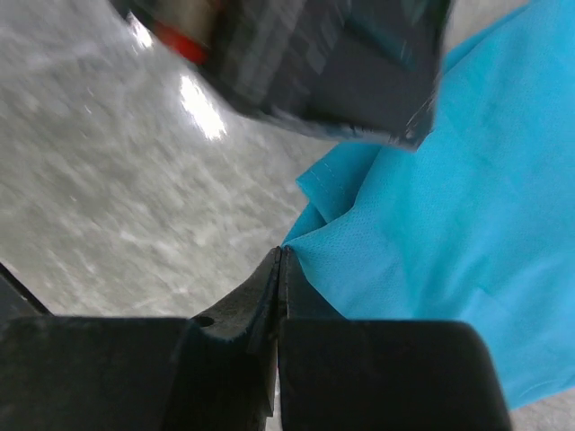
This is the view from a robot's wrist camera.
[request] How far off is the spot at pixel (99, 108) from whoever took this picture? Answer in a sentence.
[reply] The distance from the camera to the spot at pixel (99, 108) is 8 inches.
[request] How far off is the spot at pixel (107, 275) from whoever took this picture? Answer in a sentence.
[reply] The distance from the camera to the spot at pixel (107, 275) is 10 inches.
[request] How far off is the spot at pixel (191, 295) from whoever took this picture? Answer in a sentence.
[reply] The distance from the camera to the spot at pixel (191, 295) is 10 inches.
[request] How far off is the spot at pixel (507, 29) from whoever took this picture? Answer in a sentence.
[reply] The distance from the camera to the spot at pixel (507, 29) is 7 inches.
[request] How far off is the spot at pixel (267, 198) from whoever took this picture? Answer in a sentence.
[reply] The distance from the camera to the spot at pixel (267, 198) is 9 inches.
